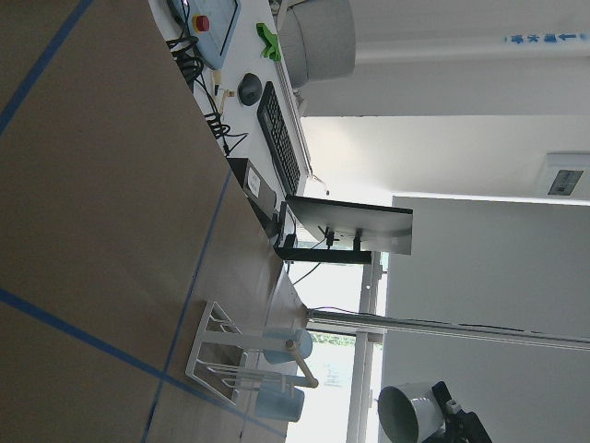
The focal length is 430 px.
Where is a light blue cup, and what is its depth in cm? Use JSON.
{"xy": [275, 405], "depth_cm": 78.3}
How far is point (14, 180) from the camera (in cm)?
39.2
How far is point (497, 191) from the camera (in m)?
2.701
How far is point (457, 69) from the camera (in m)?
2.330
